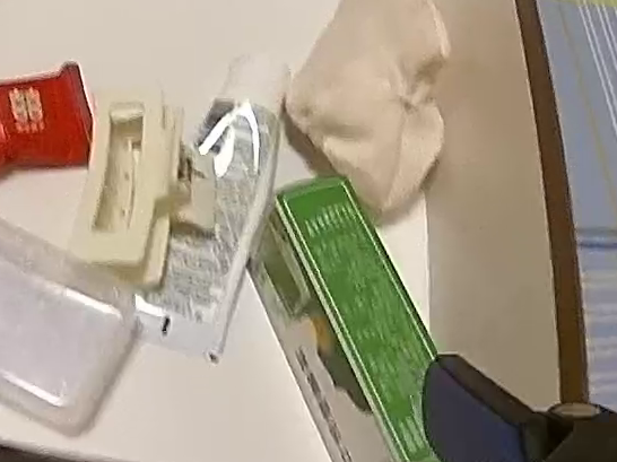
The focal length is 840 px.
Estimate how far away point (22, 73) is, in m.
0.388
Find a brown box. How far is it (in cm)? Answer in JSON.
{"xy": [553, 170], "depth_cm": 25.8}
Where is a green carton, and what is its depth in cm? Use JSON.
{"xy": [348, 316], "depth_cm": 28.0}
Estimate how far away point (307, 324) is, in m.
0.299
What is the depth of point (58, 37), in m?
0.403
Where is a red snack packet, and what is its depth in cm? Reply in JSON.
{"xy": [18, 121], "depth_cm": 34.2}
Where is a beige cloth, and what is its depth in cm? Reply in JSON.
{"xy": [375, 103], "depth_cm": 34.4}
